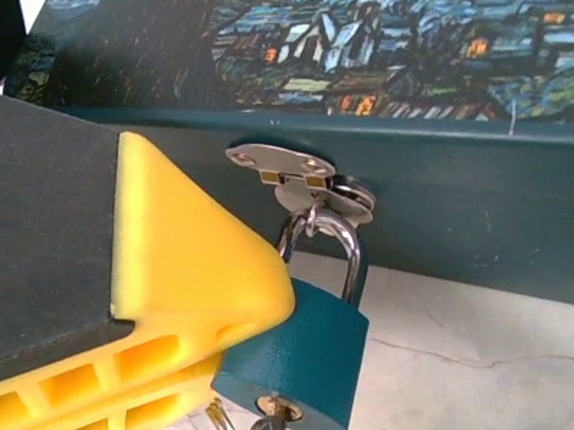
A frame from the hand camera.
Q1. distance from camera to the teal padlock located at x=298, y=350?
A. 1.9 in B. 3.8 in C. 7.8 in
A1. B

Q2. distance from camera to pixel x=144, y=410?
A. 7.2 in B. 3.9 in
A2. B

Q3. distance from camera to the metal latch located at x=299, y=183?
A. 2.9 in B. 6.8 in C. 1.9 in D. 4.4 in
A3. D

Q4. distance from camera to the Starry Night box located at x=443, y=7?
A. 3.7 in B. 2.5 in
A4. A

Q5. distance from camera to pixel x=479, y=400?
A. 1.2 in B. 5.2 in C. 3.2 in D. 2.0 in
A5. B

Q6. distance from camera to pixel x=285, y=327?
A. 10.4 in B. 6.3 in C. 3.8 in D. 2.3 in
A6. C

